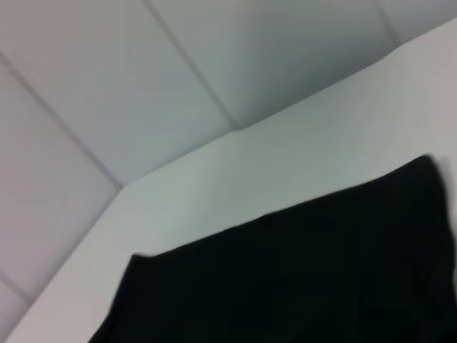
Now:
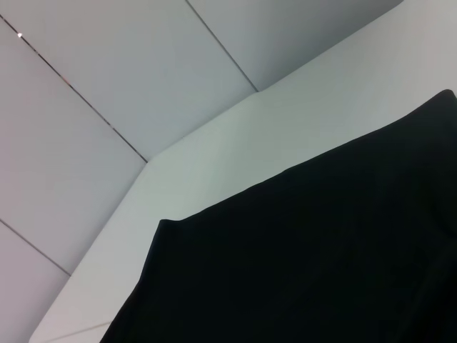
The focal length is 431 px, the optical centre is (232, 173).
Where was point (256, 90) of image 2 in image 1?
[238, 127]
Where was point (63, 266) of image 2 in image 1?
[26, 291]
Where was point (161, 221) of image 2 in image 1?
[132, 256]
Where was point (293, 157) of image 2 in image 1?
[272, 203]
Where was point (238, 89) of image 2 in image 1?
[219, 125]
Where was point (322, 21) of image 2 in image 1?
[306, 68]
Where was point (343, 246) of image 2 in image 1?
[317, 307]
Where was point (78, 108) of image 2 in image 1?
[55, 129]
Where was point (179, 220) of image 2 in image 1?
[151, 256]
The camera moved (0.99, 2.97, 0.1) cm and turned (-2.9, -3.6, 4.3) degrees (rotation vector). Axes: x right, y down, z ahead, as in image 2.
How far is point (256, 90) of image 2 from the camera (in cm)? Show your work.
Same point in image 1: (238, 127)
Lens distortion: small
Corrected for the turn = (238, 127) rotated by (2.9, 3.6, -4.3) degrees = (261, 103)
Shift in y = 103 − 90 = 13 px
Pixels from centre = 103 − 173 = -70 px
Depth = (focal length × move down − pixels from centre × move ahead) / shift = (431 × 2.97 − (-70) × 0.1) / 13 = (1280.07 − (-7)) / 13 = 1287.07 / 13 = 99.0 cm
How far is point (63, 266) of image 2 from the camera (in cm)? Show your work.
Same point in image 1: (26, 291)
Lens distortion: small
Corrected for the turn = (26, 291) rotated by (2.9, 3.6, -4.3) degrees = (69, 279)
Shift in y = 279 − 266 = 13 px
Pixels from centre = 279 − 173 = 106 px
Depth = (focal length × move down − pixels from centre × move ahead) / shift = (431 × 2.97 − 106 × 0.1) / 13 = (1280.07 − 10.6) / 13 = 1269.47 / 13 = 97.7 cm
